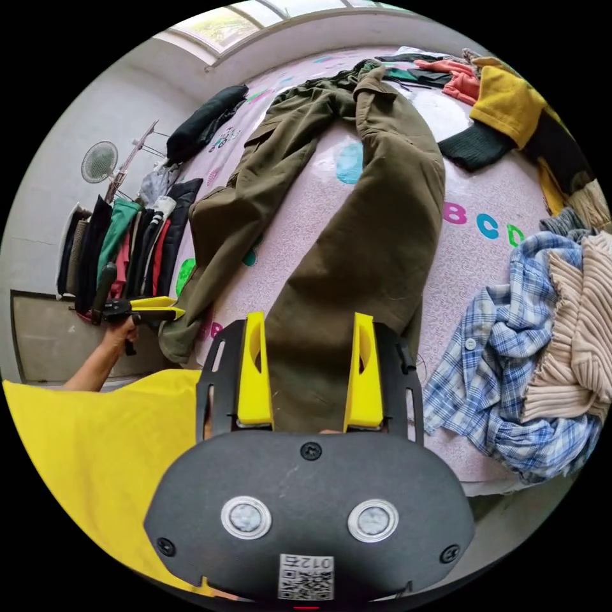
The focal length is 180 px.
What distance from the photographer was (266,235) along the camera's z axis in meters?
0.330

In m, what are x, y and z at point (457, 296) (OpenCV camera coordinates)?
(0.193, -0.020, 0.179)

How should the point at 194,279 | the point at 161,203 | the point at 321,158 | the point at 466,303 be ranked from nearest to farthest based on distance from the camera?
the point at 466,303 → the point at 321,158 → the point at 194,279 → the point at 161,203

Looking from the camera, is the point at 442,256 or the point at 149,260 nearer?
the point at 442,256

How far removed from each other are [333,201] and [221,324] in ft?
1.077

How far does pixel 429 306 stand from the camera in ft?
0.650

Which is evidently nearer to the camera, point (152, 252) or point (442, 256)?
point (442, 256)

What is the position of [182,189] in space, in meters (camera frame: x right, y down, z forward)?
(-0.584, -0.571, 0.598)

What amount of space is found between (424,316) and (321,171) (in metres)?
0.322

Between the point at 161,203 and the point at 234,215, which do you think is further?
the point at 161,203

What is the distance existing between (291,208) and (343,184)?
11.0 cm

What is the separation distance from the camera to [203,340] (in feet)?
1.267

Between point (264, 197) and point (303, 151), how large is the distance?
0.477 ft

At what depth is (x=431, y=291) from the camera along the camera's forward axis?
0.197m

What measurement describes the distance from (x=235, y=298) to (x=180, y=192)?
733 millimetres

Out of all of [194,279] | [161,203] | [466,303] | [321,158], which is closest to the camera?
[466,303]

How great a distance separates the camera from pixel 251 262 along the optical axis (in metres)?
0.338

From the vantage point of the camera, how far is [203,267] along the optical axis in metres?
0.393

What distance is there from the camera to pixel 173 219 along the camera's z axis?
0.600 meters

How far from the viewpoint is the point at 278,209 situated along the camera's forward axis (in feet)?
1.065

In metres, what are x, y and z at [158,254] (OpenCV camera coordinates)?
(-0.660, -0.253, 0.610)

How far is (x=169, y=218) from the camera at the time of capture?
23.81 inches

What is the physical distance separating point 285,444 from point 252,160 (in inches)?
19.28
